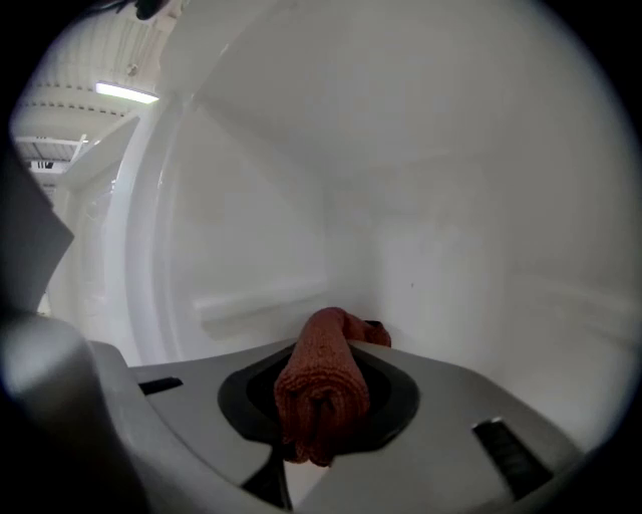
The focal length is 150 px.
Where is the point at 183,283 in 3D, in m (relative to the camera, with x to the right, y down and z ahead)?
(-0.083, 0.016, 0.071)

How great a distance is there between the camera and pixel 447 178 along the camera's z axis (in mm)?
119

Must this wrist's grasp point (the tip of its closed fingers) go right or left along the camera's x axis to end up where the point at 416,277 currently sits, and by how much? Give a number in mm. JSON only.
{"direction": "right", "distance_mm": 104}

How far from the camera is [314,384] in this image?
0.05m

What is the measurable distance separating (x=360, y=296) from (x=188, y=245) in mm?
167

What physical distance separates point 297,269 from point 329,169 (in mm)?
121

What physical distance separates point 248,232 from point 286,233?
4.1 centimetres

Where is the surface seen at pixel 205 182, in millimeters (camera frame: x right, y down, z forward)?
(-79, -51, 81)

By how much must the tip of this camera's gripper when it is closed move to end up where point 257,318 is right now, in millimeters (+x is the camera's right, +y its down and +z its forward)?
(-46, -2, 7)

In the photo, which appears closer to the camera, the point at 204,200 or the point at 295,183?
the point at 204,200

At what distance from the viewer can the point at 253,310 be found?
4.38 inches

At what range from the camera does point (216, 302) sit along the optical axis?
3.44 inches

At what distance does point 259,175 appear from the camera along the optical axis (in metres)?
0.12

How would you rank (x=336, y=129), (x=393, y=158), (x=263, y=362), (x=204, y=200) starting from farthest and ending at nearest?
(x=393, y=158)
(x=336, y=129)
(x=204, y=200)
(x=263, y=362)

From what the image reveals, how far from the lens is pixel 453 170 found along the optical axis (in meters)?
0.11

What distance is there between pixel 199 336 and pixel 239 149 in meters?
0.14

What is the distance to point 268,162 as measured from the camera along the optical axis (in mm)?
125

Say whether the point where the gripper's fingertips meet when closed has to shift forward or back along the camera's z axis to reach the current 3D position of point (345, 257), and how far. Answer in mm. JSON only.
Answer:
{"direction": "forward", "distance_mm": 74}

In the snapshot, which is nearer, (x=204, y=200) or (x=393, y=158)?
(x=204, y=200)

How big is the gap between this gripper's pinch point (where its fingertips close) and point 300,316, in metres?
0.05

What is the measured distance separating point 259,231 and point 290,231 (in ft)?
0.12

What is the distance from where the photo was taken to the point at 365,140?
12.2 cm

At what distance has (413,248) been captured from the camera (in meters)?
0.14

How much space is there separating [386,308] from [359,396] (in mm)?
124

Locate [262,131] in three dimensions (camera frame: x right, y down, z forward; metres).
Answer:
(-0.052, -0.109, 0.103)

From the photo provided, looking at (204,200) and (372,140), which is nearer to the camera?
(204,200)

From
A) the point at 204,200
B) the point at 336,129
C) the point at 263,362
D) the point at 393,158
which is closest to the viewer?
the point at 263,362
